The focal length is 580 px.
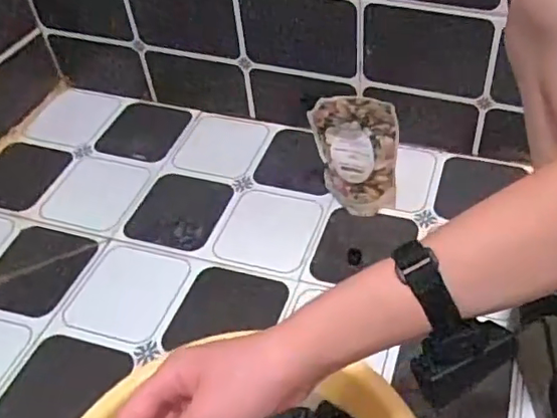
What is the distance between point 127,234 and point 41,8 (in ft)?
1.47

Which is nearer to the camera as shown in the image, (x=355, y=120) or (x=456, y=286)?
(x=456, y=286)

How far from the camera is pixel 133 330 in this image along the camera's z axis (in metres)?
0.81

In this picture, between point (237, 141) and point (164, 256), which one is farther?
point (237, 141)

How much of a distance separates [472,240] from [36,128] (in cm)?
90.8

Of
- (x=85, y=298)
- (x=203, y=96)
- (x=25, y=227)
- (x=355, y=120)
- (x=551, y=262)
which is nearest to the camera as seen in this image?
(x=551, y=262)

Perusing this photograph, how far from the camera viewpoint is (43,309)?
0.87 meters

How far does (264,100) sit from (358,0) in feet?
0.92

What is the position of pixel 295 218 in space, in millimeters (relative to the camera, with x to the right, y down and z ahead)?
(27, 14, 903)

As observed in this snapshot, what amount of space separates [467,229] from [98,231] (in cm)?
68.4

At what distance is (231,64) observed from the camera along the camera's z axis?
986 millimetres

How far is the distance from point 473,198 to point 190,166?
1.566ft

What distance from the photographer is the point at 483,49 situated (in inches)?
30.98

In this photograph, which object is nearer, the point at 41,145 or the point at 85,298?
the point at 85,298

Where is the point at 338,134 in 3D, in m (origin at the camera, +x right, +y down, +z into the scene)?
(0.084, -0.104, 0.805)

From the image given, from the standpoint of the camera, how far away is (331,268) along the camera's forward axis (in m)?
0.82

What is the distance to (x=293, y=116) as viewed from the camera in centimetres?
102.8

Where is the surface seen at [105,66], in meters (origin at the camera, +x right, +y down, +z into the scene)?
(-0.311, -0.260, 1.091)

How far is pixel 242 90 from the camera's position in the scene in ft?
3.38

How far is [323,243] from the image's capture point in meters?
0.84

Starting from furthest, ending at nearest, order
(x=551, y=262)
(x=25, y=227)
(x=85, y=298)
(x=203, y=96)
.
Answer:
(x=203, y=96)
(x=25, y=227)
(x=85, y=298)
(x=551, y=262)

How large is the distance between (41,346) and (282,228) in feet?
1.14

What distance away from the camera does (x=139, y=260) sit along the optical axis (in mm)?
888
